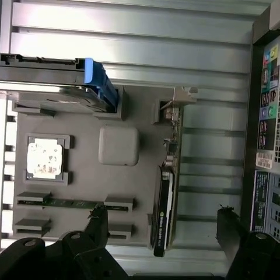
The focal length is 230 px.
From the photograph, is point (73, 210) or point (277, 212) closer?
point (277, 212)

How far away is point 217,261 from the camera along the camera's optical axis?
1.009 feet

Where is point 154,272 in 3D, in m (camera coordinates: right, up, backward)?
(0.020, -0.182, -0.311)

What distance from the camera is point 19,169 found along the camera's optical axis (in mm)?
305

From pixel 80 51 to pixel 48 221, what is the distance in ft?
0.75

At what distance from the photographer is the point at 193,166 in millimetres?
308

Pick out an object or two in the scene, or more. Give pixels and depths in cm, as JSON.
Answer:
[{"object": "graphics card", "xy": [165, 189], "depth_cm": 22.9}]

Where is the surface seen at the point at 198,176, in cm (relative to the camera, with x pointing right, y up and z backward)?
(8.0, -4.9, -30.8)

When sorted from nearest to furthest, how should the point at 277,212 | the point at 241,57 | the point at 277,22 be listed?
the point at 277,22 → the point at 277,212 → the point at 241,57

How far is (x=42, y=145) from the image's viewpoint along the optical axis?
29.2 centimetres

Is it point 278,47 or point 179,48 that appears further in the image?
point 179,48

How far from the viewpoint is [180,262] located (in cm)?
31.0

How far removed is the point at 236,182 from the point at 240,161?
0.03 meters

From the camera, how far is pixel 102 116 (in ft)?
0.88

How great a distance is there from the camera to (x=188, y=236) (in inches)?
12.18

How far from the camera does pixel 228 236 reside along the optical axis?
12.6 cm

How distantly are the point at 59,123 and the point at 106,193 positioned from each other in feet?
0.36

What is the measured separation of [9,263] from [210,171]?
265 mm
